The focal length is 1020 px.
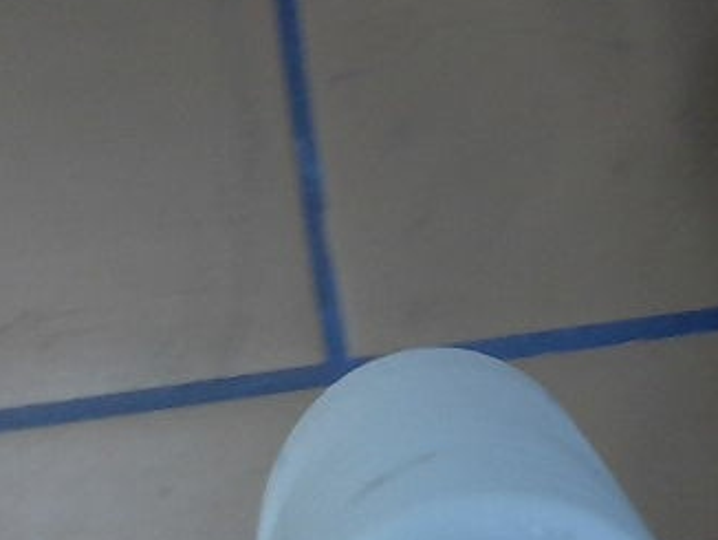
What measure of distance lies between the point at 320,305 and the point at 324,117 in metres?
0.08

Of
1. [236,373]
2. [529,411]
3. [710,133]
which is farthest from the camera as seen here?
[236,373]

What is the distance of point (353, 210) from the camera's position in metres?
0.42

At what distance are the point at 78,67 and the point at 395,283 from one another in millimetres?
159

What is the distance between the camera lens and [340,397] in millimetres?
174

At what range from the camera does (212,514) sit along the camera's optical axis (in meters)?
0.45

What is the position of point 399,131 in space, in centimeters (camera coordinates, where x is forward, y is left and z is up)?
(41.8, -1.7, 5.7)

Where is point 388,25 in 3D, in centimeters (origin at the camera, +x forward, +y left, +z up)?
(41.3, -1.2, 9.9)

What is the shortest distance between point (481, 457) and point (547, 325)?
29.2 cm

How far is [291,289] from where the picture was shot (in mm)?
430

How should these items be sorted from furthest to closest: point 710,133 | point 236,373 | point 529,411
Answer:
point 236,373, point 710,133, point 529,411

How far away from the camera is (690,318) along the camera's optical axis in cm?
41.7

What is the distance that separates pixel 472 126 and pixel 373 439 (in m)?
0.28

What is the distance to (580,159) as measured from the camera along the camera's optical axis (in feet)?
1.35

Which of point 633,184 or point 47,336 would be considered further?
point 47,336

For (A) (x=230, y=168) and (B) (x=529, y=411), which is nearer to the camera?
(B) (x=529, y=411)

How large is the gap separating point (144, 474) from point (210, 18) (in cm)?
19.5

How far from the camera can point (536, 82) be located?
1.346 ft

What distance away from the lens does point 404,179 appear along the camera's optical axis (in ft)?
1.38

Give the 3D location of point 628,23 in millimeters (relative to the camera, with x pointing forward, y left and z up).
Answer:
(404, -108, 99)

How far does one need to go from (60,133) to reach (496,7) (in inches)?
7.40

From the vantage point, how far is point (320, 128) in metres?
0.42

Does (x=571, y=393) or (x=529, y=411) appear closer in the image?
(x=529, y=411)
